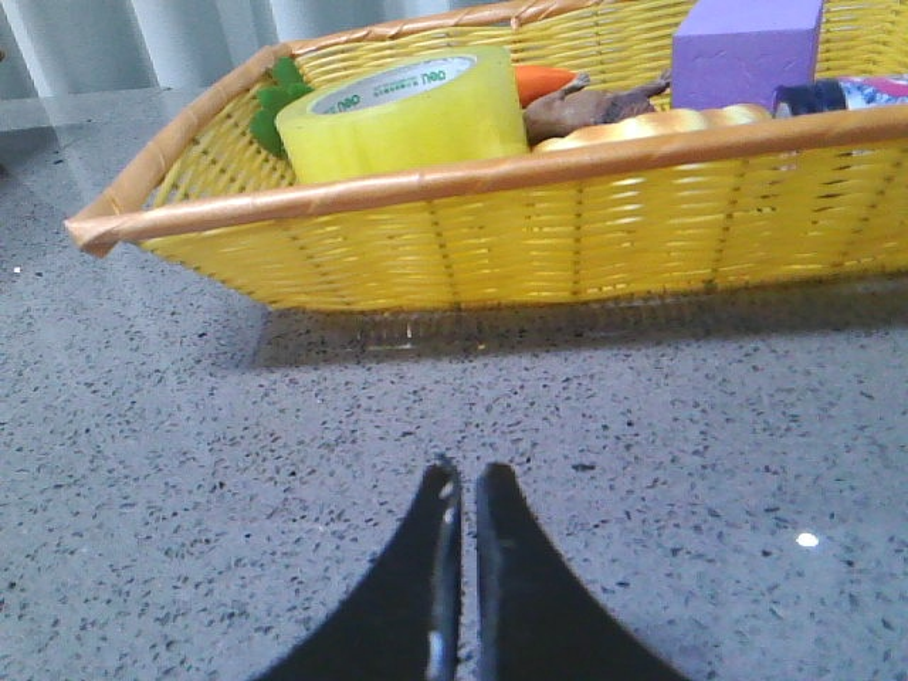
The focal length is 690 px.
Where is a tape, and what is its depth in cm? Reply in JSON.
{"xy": [405, 115], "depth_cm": 28.0}
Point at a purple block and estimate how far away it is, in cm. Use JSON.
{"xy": [745, 48], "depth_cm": 32.2}
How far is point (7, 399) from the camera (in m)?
0.26
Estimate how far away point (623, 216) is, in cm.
21.0
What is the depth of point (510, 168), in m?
0.20
